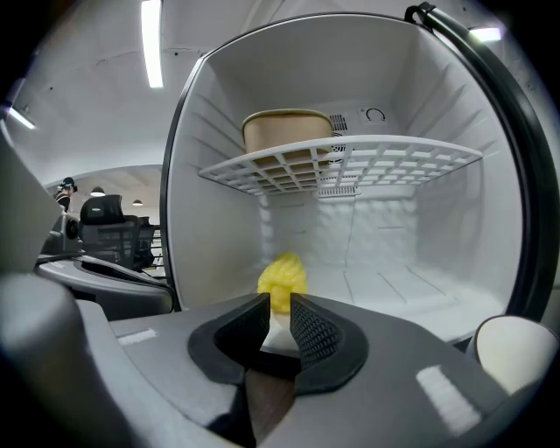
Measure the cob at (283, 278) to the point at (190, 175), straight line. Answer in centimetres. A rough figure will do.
17 cm

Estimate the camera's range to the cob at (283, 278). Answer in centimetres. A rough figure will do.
12 cm

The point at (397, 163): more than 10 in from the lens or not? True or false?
False

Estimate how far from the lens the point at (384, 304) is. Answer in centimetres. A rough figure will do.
11 cm

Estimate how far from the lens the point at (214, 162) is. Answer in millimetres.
180 mm

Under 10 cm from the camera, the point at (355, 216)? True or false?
False

